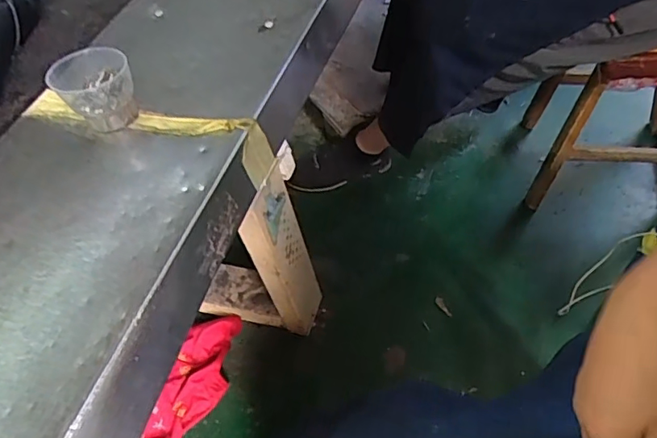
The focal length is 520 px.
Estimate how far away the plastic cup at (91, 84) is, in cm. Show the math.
Edge pixels: (46, 84), (133, 84)
True span ≈ 7.6 cm
Apparent span = 133 - 46 = 87 px
Distance = focal length · true span / apparent span = 520 · 7.6 / 87 = 45.4 cm
